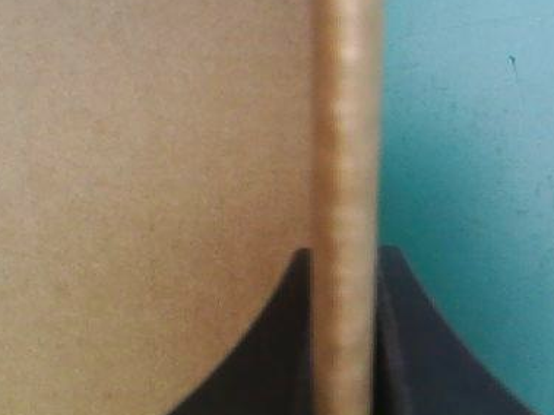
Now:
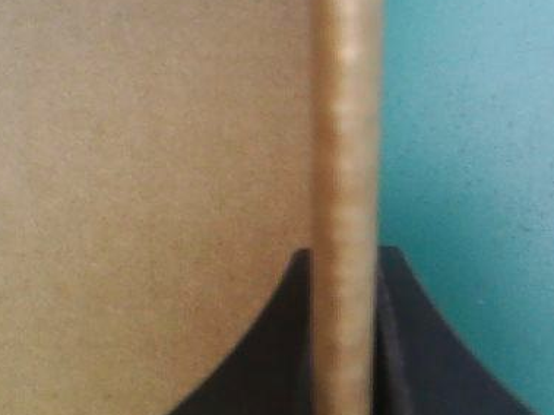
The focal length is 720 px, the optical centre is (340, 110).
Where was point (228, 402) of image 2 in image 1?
on the gripper
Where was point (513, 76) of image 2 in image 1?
[455, 55]
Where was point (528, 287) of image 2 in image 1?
[480, 283]
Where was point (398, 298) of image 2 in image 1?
on the gripper
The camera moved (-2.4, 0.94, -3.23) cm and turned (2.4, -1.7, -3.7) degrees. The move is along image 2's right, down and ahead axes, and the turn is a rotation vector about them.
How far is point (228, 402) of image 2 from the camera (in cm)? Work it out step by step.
Match in image 1: it moves with the camera, so can't triangulate
Estimated depth ≈ 7.5 cm
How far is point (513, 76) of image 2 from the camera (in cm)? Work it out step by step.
Match in image 1: (455, 55)
Lens distortion: small
With the camera's turn undone = (455, 55) rotated by (-2.4, 1.7, 3.7) degrees = (479, 93)
Parallax in x = 479 - 513 = -34 px
Pixels from centre = 479 - 340 = 139 px
Depth = (focal length · move right - pixels from centre · move ahead) / parallax = (720 · (-2.4) - 139 · (-3.23)) / (-34) = (-1728 - (-448.97)) / (-34) = -1279.03 / (-34) = 37.6 cm
